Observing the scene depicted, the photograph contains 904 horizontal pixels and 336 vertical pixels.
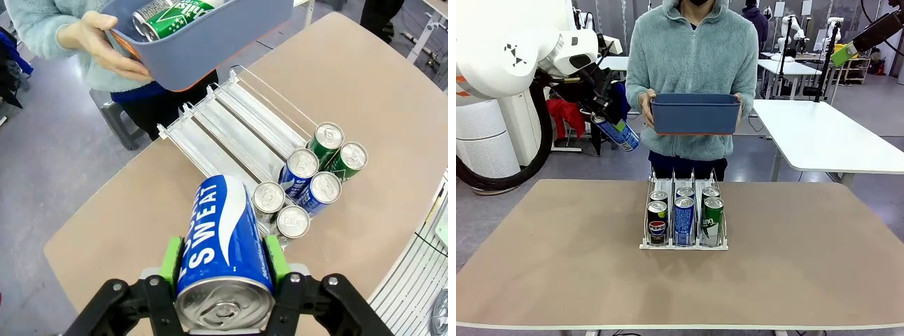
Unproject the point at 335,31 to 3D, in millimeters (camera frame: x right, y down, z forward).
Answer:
(359, -451, 675)

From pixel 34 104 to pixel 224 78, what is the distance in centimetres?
181.3

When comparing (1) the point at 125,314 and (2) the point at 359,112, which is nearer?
(1) the point at 125,314

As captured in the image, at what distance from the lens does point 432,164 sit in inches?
19.98

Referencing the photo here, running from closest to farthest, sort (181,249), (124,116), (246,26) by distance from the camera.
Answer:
(181,249)
(246,26)
(124,116)

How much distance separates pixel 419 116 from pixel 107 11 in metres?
0.790

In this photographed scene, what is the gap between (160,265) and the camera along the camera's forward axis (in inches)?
19.05

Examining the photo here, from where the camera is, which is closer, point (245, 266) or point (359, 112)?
point (245, 266)

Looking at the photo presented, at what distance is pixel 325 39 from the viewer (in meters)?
0.661

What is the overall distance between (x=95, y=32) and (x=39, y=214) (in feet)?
5.677

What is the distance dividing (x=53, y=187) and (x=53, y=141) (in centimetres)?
39.5

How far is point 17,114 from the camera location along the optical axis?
1834mm

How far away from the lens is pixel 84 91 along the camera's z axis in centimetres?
182.5

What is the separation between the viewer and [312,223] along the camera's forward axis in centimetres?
49.1

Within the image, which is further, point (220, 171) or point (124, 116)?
point (124, 116)

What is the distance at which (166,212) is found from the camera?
52.1 centimetres

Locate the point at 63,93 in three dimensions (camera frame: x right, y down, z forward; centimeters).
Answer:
(-143.3, -69.0, 185.1)

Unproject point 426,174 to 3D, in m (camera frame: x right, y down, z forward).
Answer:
(0.516, 0.012, 0.500)

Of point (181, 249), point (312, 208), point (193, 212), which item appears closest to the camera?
point (181, 249)

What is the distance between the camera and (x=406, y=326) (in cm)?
48.6

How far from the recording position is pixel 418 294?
51.5cm

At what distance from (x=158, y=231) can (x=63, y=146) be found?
1614mm

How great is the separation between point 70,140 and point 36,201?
1.783 ft
